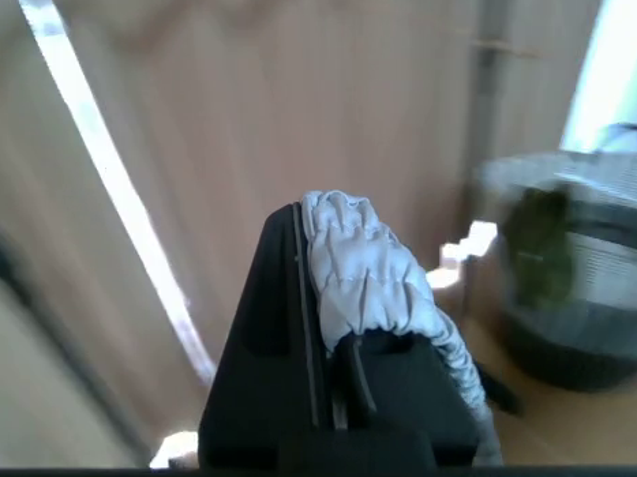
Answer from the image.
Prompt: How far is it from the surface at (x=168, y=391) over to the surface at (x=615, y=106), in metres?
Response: 1.475 metres.

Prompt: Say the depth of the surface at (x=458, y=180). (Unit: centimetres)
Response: 118.6 centimetres.

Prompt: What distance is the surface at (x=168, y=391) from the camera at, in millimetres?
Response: 933 millimetres.

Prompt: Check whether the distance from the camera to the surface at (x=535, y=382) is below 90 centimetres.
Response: Nope.

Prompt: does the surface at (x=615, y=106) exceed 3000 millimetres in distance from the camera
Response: Nope.

